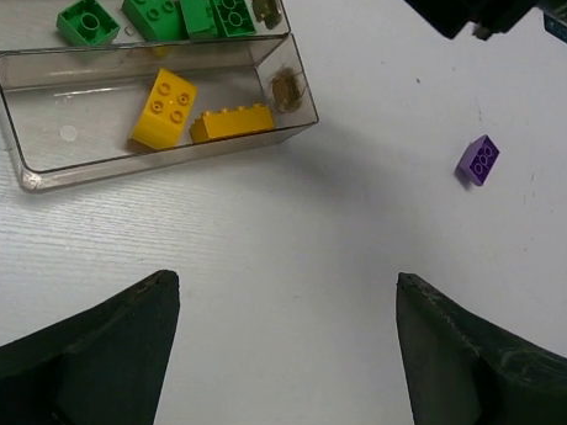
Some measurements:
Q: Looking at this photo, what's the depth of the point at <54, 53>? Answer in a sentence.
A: From where the picture was taken, the point at <54, 53> is about 0.324 m away.
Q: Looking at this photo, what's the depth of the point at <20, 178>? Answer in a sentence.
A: From where the picture was taken, the point at <20, 178> is about 0.342 m away.
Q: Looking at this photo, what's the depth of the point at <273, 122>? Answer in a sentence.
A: From where the picture was taken, the point at <273, 122> is about 0.432 m away.
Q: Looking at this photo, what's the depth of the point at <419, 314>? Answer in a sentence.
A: From where the picture was taken, the point at <419, 314> is about 0.116 m away.
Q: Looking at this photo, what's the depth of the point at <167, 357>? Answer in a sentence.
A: From where the picture was taken, the point at <167, 357> is about 0.136 m away.
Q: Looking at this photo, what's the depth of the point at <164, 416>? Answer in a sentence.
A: From where the picture was taken, the point at <164, 416> is about 0.373 m away.
